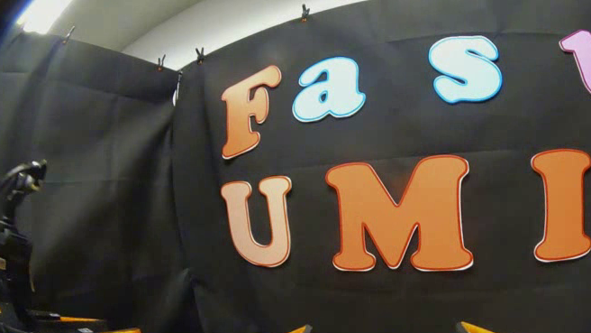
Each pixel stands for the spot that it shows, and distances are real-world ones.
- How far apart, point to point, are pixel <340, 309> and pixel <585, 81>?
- about 101.4 cm
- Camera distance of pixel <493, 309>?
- about 49.6 cm
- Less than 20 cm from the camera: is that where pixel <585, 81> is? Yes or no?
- no
